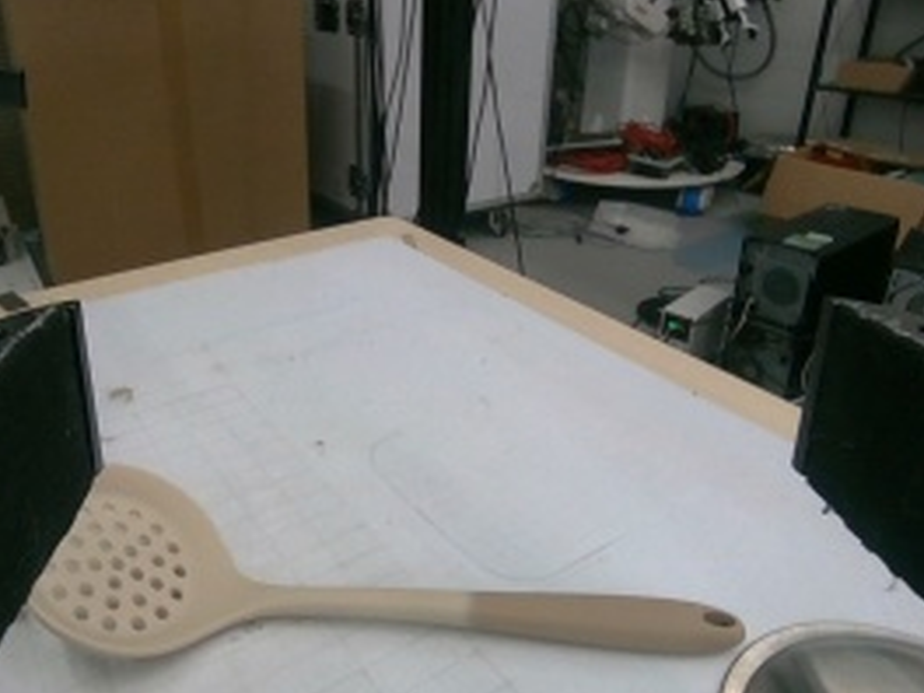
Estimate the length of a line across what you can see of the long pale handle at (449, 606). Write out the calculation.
Actual size ≈ 21.7 cm
Edge pixels: (262, 589), (744, 633)
Size in the image = √((744 - 262)² + (633 - 589)²) = 484 px
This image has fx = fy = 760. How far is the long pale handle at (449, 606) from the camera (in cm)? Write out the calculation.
Distance = focal length × actual size / size in the image = 760 × 21.7 / 484 = 34.1 cm
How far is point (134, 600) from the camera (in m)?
0.348
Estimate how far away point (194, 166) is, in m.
2.052
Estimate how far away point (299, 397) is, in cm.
53.1
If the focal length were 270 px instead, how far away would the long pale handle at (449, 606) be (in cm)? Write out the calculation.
Distance = focal length × actual size / size in the image = 270 × 21.7 / 484 = 12.1 cm
